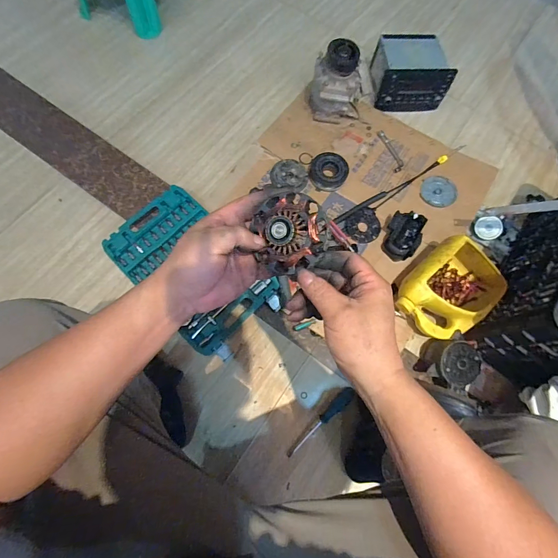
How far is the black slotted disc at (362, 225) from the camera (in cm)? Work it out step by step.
Opposite edges: (343, 227), (381, 227)
Physical size ≈ 10.2 cm
Apparent size = 381 - 343 = 38 px
Focal length ≈ 330 px
Distance from the camera = focal length × physical size / apparent size = 330 × 10.2 / 38 = 88.6 cm
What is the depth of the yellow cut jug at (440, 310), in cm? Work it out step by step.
Opposite edges: (415, 327), (487, 256)
Physical size ≈ 23.8 cm
Apparent size = √((487 - 415)² + (327 - 256)²) = 101 px
Distance from the camera = focal length × physical size / apparent size = 330 × 23.8 / 101 = 77.8 cm
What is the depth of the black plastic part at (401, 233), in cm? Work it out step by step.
Opposite edges: (410, 212), (396, 261)
Physical size ≈ 13.2 cm
Apparent size = √((410 - 396)² + (261 - 212)²) = 51 px
Distance from the camera = focal length × physical size / apparent size = 330 × 13.2 / 51 = 85.4 cm
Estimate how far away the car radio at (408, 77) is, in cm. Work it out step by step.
Opposite edges: (369, 72), (457, 72)
Physical size ≈ 27.0 cm
Apparent size = 457 - 369 = 88 px
Distance from the camera = focal length × physical size / apparent size = 330 × 27.0 / 88 = 101.2 cm
